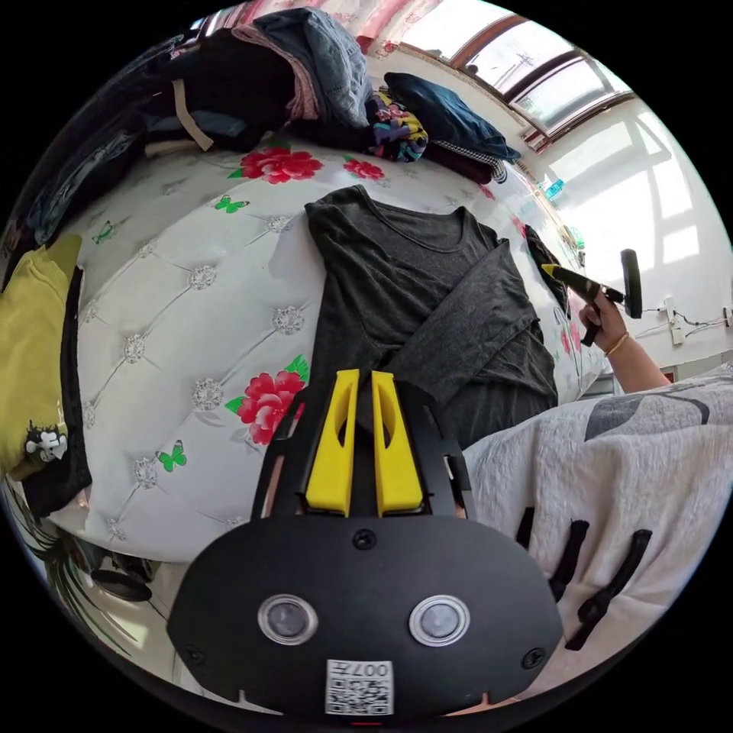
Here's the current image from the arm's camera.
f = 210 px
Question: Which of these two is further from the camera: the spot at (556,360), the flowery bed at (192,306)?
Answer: spot at (556,360)

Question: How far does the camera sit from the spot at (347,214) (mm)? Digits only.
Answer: 277

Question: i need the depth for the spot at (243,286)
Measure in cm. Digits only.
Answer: 22

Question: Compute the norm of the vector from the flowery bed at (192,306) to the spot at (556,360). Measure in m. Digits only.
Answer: 0.77

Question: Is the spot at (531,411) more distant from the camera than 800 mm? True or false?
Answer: false

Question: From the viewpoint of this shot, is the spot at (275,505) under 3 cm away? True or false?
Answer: false

